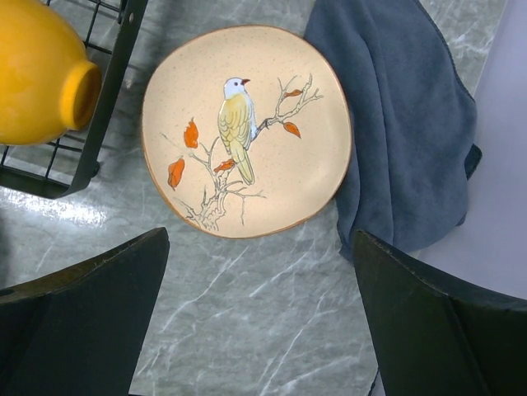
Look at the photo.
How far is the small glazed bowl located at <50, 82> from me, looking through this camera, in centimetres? Roughly 21.3 cm.
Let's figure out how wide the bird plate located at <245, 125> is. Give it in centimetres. I'd estimate 19.7 cm.
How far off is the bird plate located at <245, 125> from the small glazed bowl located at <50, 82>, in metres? Estimated: 0.164 m.
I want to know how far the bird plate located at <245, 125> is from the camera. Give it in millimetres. Depth: 322 mm.
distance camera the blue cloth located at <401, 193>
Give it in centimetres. Looks like 35.2 cm.
